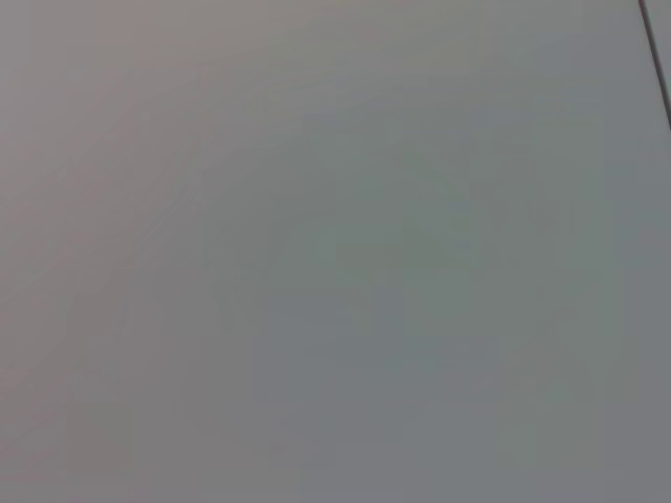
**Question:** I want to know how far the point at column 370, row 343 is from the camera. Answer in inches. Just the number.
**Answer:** 10.8

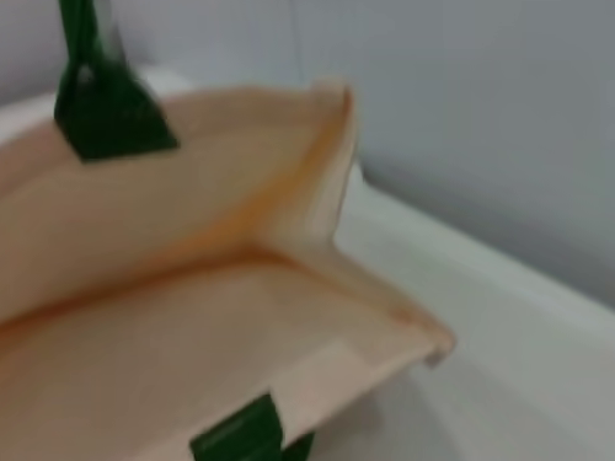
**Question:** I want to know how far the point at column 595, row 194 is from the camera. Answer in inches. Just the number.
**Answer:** 17.4

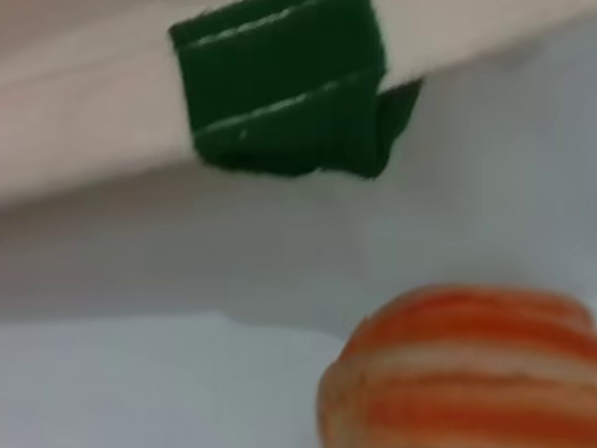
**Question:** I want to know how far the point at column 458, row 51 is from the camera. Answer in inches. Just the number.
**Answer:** 6.9

